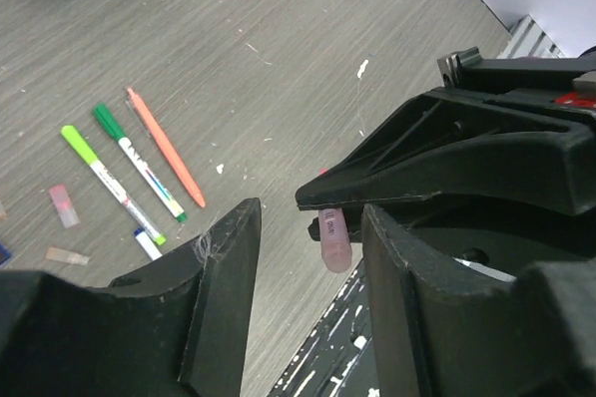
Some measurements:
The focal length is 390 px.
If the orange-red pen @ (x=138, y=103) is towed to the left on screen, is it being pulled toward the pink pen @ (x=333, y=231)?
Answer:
no
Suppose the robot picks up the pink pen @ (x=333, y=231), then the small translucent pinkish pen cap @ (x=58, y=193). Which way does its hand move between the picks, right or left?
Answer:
left
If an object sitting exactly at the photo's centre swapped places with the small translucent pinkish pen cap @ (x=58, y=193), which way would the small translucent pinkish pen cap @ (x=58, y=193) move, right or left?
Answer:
right
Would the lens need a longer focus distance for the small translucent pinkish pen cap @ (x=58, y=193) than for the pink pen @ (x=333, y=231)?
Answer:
yes
